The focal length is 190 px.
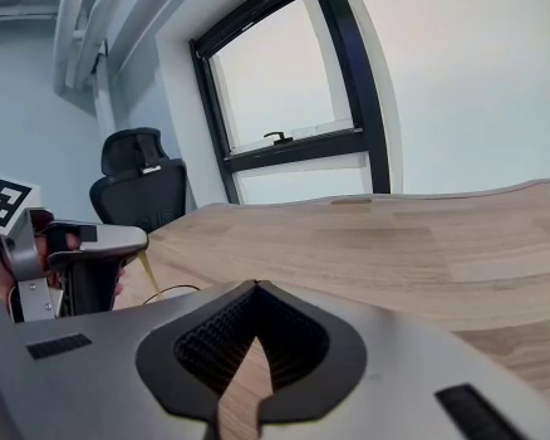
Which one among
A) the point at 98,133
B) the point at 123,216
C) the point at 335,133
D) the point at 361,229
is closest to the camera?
the point at 361,229

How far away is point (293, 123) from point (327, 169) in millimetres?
293

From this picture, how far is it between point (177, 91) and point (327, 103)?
0.832 m

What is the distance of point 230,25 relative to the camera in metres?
0.691

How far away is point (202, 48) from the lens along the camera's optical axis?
82.6 centimetres

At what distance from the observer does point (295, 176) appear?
99.6 centimetres

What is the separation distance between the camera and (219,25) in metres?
0.718

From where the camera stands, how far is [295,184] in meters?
1.017

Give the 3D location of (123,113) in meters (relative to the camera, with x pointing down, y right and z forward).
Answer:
(-0.818, -1.239, 1.114)

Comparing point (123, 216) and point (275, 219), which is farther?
point (123, 216)

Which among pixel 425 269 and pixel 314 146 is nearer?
pixel 425 269

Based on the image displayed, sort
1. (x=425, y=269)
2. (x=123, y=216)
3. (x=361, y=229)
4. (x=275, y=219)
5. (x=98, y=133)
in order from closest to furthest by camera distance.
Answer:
(x=425, y=269) → (x=361, y=229) → (x=275, y=219) → (x=123, y=216) → (x=98, y=133)

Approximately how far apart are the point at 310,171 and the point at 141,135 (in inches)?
32.43

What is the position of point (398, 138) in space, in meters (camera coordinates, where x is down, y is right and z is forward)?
(-0.323, 0.534, 0.683)

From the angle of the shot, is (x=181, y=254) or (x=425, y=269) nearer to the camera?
(x=425, y=269)

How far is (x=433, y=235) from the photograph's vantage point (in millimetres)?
303

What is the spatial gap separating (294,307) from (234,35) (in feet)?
4.063

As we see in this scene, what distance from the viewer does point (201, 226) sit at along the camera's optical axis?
0.635 metres

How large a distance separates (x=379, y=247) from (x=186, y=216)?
737 mm

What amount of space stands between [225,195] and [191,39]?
1067mm

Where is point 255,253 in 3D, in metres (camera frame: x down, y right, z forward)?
(0.073, -0.042, 0.416)

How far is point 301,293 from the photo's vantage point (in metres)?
0.100

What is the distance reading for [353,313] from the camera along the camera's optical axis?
0.261 ft
